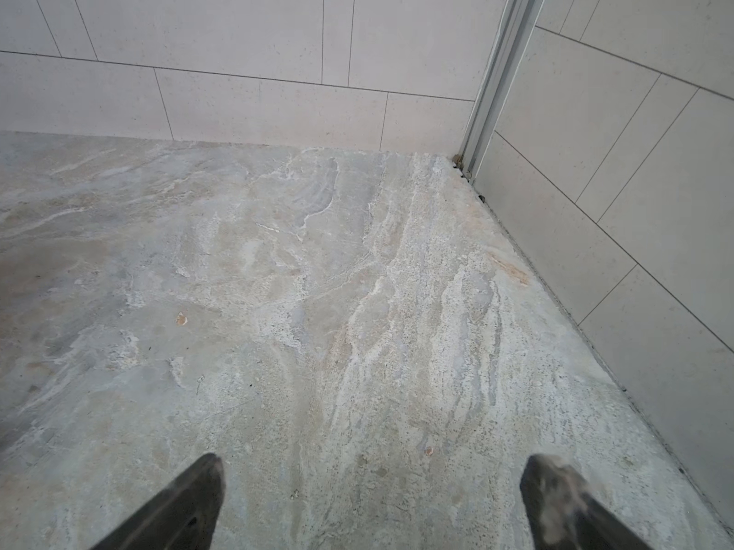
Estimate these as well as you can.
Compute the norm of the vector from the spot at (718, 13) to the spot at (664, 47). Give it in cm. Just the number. 3.3
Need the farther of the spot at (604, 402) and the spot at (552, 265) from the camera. spot at (552, 265)
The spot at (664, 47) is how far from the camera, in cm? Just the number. 28.3
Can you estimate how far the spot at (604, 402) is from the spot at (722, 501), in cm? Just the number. 9.1
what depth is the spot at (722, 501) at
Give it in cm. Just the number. 20.9
